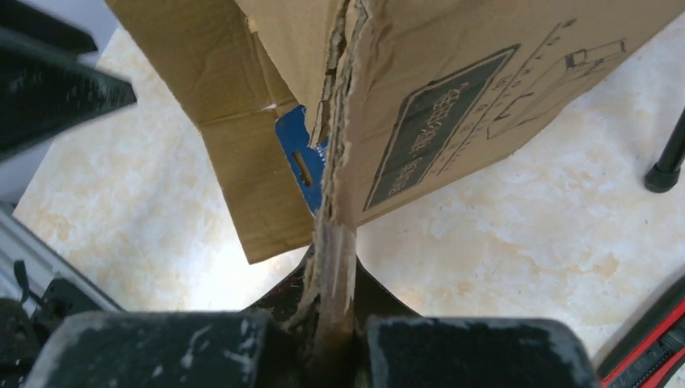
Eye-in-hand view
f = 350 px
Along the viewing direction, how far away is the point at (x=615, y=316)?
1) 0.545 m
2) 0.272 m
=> 2)
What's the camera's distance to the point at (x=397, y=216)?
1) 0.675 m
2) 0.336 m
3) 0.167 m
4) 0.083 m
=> 2)
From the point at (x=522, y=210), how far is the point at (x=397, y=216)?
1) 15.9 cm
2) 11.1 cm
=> 2)
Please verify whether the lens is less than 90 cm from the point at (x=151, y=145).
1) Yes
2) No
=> 1)
